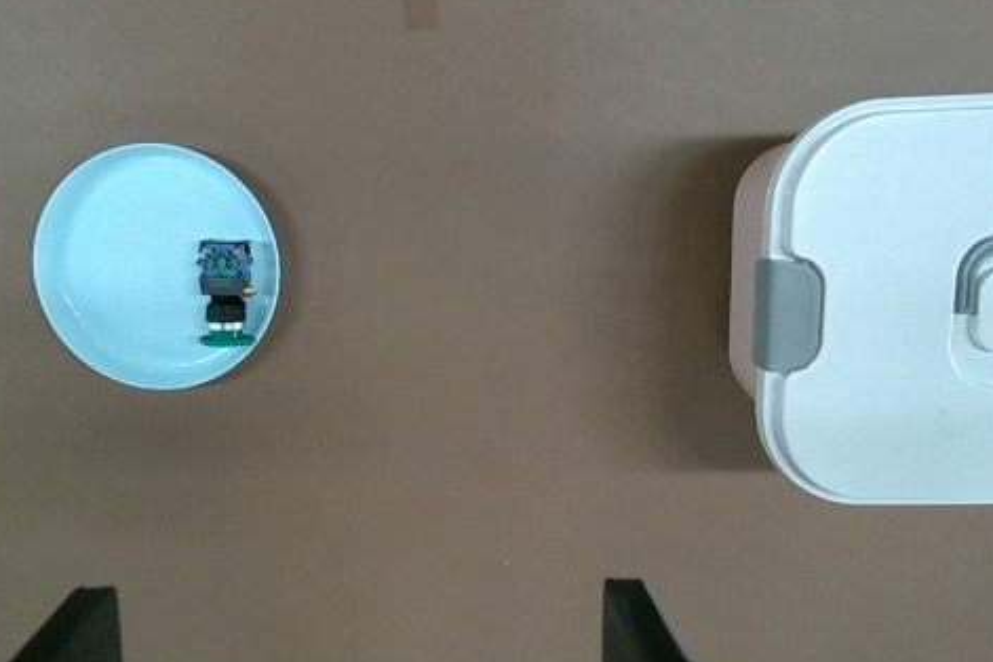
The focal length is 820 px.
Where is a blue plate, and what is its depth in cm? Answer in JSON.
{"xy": [123, 226], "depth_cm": 61.8}
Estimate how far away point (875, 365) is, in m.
0.466
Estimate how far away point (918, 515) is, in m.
0.639
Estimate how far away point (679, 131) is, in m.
0.597
